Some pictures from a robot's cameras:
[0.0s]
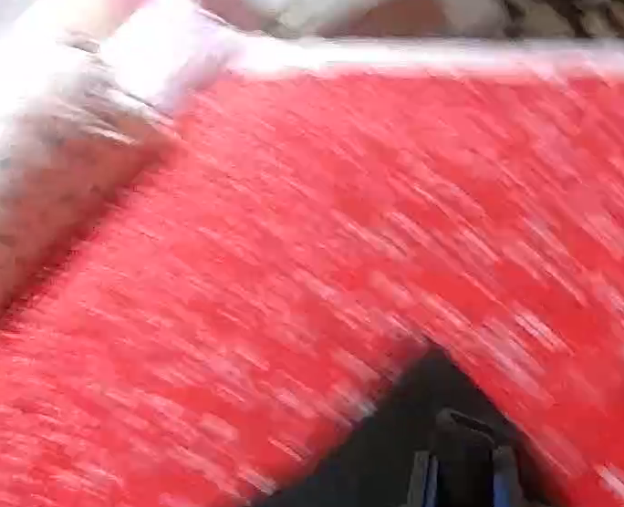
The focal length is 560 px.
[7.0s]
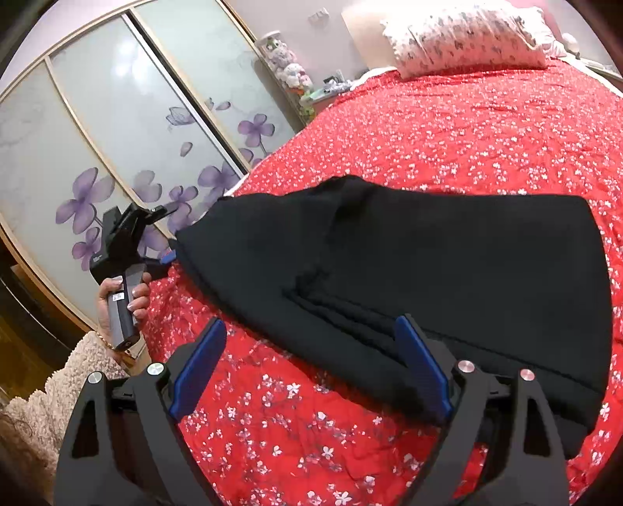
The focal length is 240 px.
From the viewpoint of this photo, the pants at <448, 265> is 17.6 centimetres away.
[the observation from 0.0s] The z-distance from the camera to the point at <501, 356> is 21.2 centimetres.
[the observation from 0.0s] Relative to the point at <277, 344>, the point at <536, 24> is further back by 121.6 centimetres.
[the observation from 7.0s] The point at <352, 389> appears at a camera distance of 13.8 centimetres.
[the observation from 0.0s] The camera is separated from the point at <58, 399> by 50.8 centimetres.
